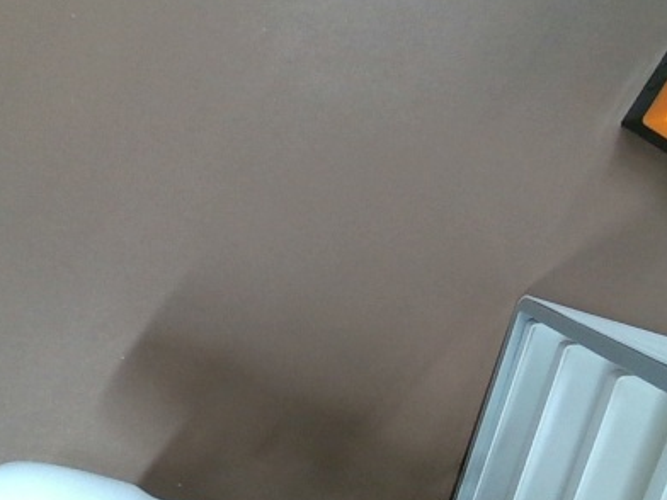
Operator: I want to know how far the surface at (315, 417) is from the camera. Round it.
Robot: 49cm
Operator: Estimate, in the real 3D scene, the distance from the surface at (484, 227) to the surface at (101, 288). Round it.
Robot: 28cm
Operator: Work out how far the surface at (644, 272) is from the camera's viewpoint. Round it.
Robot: 48cm
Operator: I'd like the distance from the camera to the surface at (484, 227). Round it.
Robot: 48cm
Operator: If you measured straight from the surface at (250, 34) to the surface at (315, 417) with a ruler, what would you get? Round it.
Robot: 28cm
